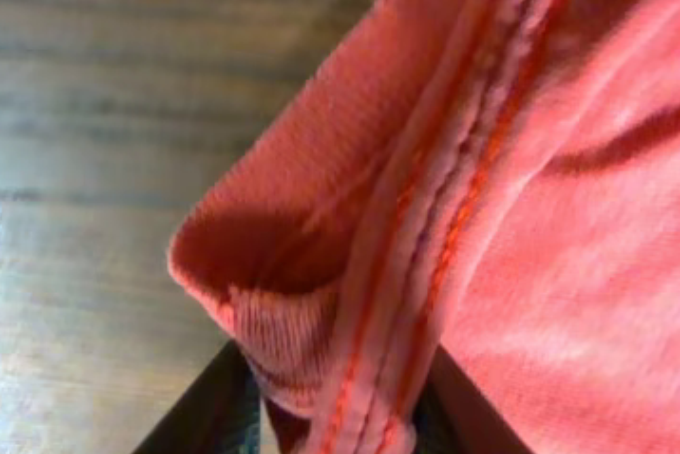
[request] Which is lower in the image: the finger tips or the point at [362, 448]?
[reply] the point at [362, 448]
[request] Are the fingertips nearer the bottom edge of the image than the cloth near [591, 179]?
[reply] yes
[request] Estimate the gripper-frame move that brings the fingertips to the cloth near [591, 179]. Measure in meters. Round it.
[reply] 0.04 to the right, 0.03 up, 0.00 forward
